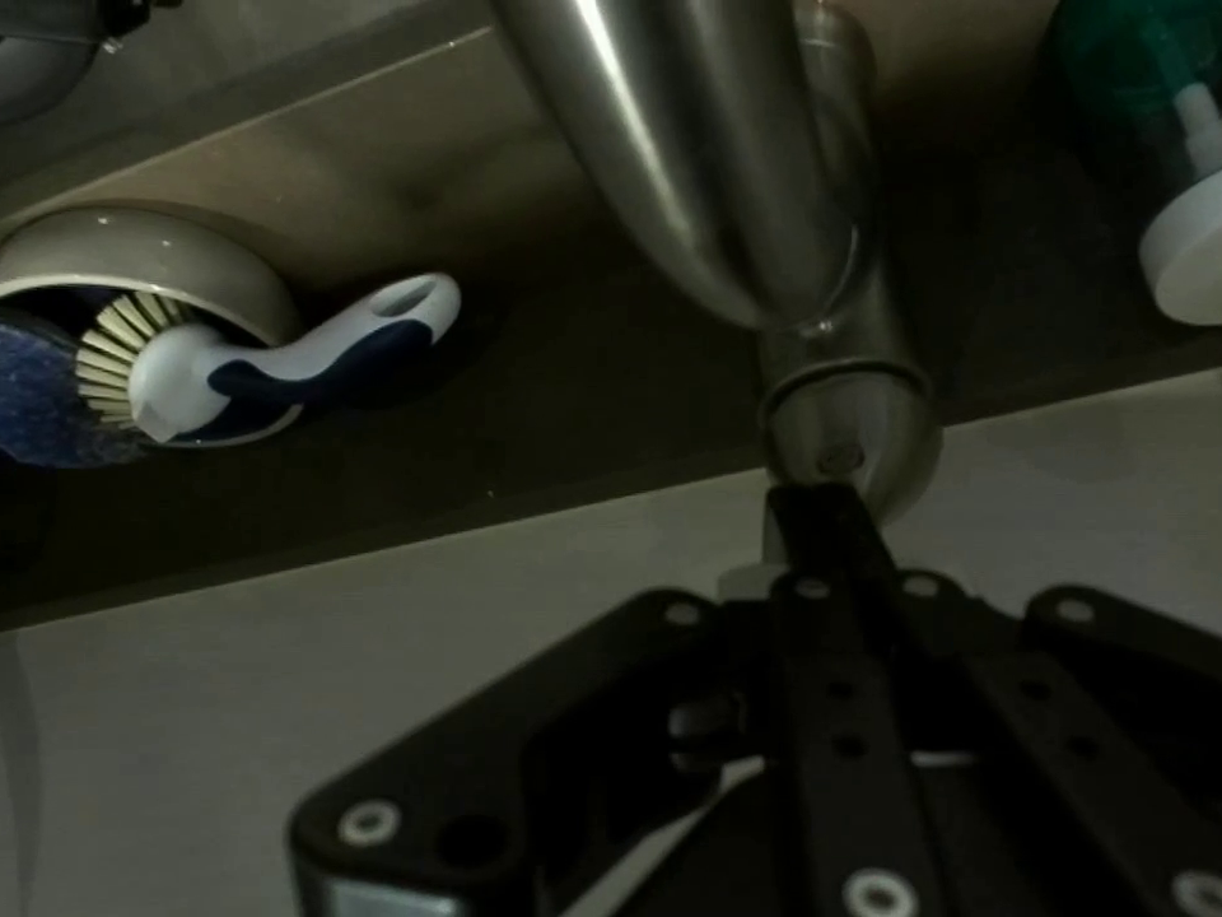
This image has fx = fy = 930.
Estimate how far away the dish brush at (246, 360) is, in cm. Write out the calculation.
Physical span ~ 14.0 cm
Endpoints: (75, 371), (427, 350)
Span in pixels = sqrt((427 - 75)**2 + (371 - 350)**2) = 353 px
Distance from the camera = focal length * physical span / span in pixels = 930 * 14.0 / 353 = 36.9 cm
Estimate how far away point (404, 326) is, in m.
0.385
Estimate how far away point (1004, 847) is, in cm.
8.5
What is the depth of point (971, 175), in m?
0.369
